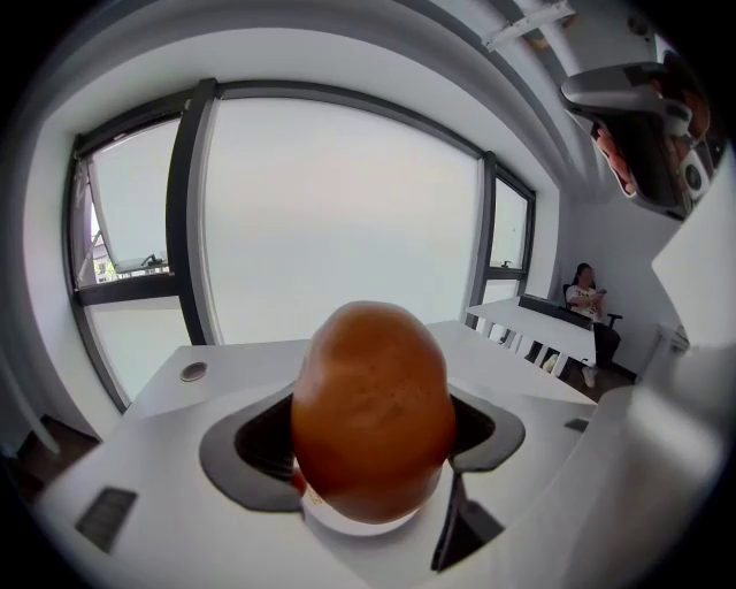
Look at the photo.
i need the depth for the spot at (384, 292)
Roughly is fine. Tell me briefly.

Somewhere near 94 centimetres.

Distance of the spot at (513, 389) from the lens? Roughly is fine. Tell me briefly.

Depth: 29 centimetres.

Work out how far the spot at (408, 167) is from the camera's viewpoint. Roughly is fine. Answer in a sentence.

The camera is 79 centimetres from the spot at (408, 167).

